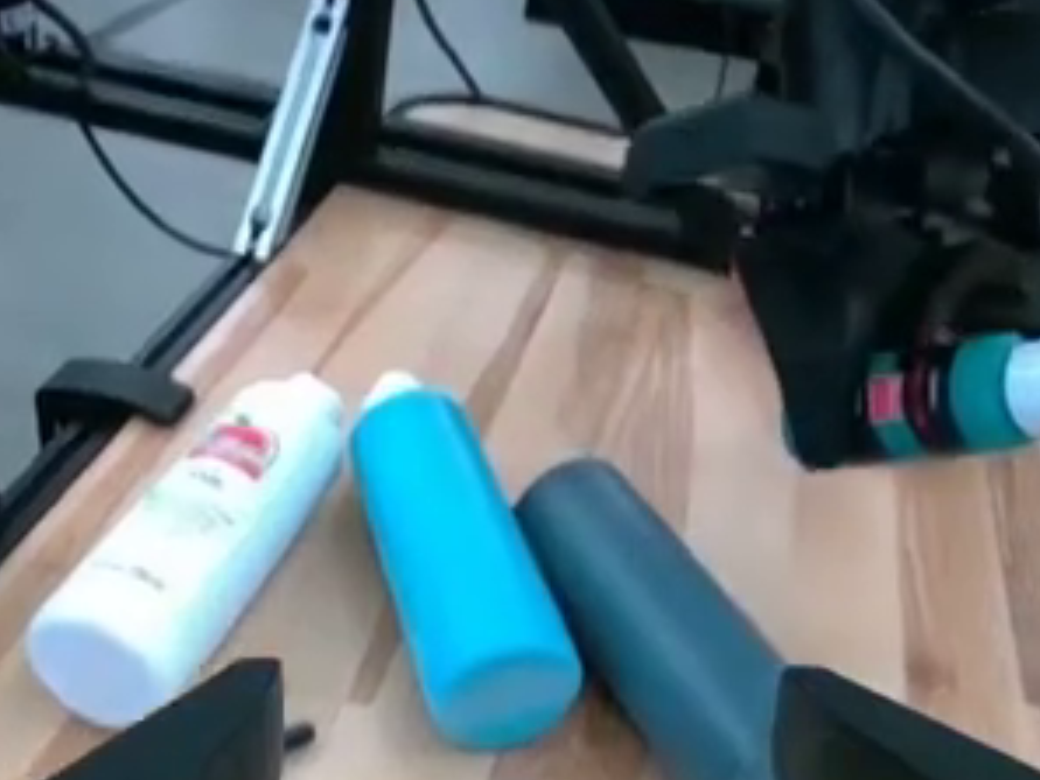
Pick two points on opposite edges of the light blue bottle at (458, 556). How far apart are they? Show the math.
True size ≈ 4.5 cm
Edge pixels: (390, 586), (516, 532)
Size in the image = sqrt((516 - 390)^2 + (586 - 532)^2) = 137 px
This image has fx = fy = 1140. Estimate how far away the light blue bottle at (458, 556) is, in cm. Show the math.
Depth = focal length * true size / size in the image = 1140 * 4.5 / 137 = 37.4 cm
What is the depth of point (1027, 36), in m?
0.318
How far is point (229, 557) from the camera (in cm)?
36.0
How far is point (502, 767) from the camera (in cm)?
35.9
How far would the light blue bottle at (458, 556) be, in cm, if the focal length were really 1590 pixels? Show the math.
Depth = focal length * true size / size in the image = 1590 * 4.5 / 137 = 52.2 cm
